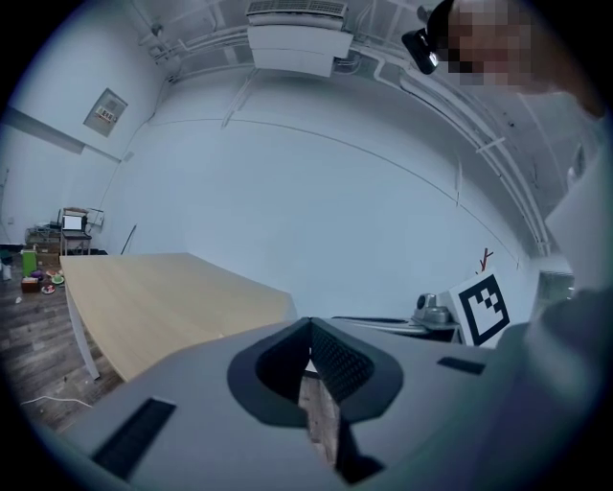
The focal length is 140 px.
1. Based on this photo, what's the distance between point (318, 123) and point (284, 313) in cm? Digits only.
153.2
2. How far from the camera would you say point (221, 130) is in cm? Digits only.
106.1
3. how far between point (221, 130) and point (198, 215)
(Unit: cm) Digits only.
85.7
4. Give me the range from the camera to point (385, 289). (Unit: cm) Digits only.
107.6
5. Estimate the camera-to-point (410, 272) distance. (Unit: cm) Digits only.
107.6
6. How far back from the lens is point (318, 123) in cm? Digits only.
107.0
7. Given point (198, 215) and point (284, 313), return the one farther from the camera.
point (198, 215)
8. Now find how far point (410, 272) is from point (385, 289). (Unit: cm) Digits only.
27.2
